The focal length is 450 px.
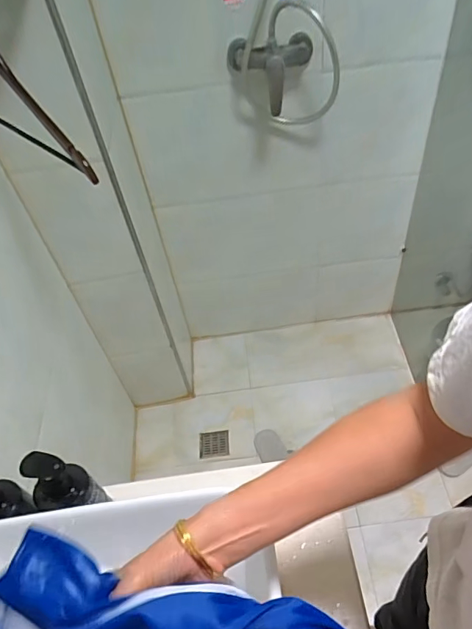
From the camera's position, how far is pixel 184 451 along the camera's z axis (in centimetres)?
155.1

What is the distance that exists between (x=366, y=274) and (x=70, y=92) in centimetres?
116.2

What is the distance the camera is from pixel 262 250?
166.7 centimetres

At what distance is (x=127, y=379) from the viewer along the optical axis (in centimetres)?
157.1

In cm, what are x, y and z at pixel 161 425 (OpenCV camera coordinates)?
(-26.6, 41.8, 161.6)

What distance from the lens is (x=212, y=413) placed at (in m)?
1.654

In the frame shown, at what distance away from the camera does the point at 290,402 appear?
1.684m

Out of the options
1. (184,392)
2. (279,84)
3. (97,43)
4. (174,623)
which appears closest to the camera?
(174,623)

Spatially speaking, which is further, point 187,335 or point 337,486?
point 187,335

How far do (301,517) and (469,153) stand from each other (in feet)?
4.922

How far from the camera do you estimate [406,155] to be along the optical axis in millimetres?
1641

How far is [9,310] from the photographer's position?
1.154m

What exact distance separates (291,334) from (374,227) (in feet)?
1.635

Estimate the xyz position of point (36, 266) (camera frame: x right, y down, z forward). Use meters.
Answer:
(-0.480, -0.093, 1.218)

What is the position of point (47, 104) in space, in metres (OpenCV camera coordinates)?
(-0.346, -0.367, 1.021)

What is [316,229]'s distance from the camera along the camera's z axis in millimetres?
1652

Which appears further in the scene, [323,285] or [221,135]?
[323,285]

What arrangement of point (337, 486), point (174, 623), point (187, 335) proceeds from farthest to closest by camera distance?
point (187, 335)
point (337, 486)
point (174, 623)

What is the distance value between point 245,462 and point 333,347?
1.955ft

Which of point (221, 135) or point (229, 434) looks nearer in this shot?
point (221, 135)

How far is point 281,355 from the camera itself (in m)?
1.795

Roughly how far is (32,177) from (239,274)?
793mm

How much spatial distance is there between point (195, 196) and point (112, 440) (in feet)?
2.633
